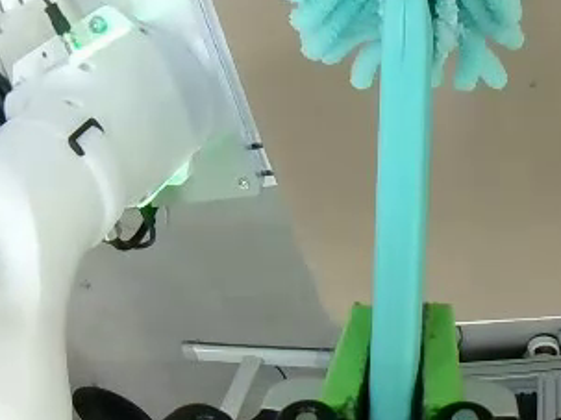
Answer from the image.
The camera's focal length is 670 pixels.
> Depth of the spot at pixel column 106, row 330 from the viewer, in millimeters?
about 2141 mm
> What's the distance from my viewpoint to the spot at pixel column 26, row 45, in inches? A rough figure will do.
about 25 in
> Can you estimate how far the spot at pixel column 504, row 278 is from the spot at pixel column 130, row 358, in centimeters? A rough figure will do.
about 191 cm
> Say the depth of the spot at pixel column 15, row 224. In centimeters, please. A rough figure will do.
about 40 cm
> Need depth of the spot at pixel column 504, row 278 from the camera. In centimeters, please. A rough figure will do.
about 45 cm
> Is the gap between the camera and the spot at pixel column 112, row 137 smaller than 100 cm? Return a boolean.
true
